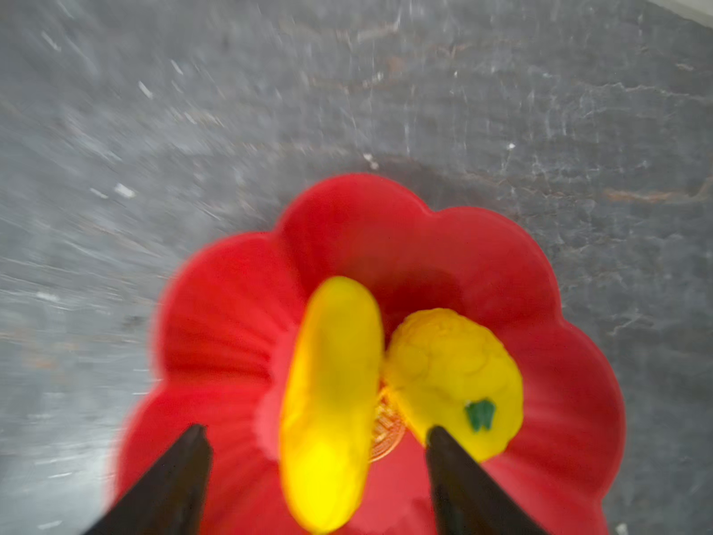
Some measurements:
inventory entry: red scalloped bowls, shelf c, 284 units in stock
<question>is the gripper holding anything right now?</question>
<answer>no, its fingers look open and aren't gripping anything.</answer>
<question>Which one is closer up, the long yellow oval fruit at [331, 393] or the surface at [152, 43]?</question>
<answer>The long yellow oval fruit at [331, 393]</answer>
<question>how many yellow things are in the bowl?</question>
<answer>there are two yellow things in the bowl.</answer>
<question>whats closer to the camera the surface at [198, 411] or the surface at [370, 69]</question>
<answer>The surface at [198, 411]</answer>
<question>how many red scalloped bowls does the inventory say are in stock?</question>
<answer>the inventory lists 284 units in stock.</answer>
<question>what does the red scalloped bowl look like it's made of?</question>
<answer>smooth plastic, by the look of it</answer>
